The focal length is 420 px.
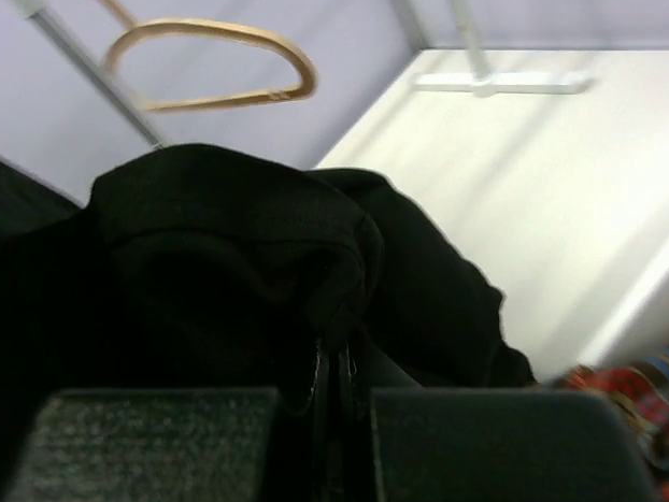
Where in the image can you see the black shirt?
(228,243)

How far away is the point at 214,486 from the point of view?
3.0 cm

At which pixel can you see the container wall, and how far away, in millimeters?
[637, 307], 300 millimeters

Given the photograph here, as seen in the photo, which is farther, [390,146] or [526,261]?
[390,146]

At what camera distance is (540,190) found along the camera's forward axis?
0.605 m

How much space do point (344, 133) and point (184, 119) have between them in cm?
38.4

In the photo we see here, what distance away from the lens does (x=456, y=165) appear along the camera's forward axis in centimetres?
72.8

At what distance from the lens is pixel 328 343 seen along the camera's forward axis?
10.5cm

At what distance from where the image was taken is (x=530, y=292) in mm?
522

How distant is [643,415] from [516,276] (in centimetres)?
29.0

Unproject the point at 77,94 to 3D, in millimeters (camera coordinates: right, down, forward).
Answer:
(-420, -257, 692)

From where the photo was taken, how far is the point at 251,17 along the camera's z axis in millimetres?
807

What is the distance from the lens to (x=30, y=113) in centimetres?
66.6

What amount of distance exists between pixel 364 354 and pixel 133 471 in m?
0.071

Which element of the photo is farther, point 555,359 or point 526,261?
point 526,261

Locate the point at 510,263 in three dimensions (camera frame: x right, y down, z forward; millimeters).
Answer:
(236, 17, 561)

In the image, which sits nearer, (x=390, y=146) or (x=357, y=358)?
(x=357, y=358)

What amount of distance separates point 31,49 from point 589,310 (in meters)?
0.852

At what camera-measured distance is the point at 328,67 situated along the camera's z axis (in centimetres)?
94.0
